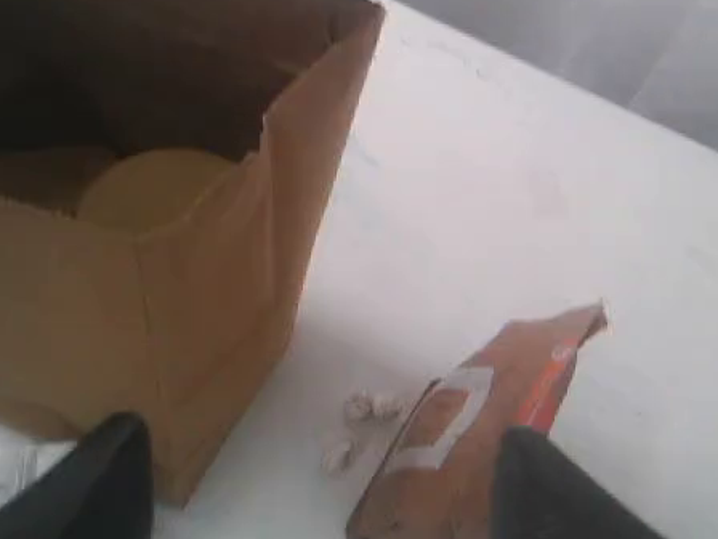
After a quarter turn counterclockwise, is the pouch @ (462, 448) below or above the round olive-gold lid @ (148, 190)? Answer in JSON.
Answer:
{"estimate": "above"}
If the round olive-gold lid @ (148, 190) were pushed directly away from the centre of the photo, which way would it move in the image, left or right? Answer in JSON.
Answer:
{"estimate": "left"}
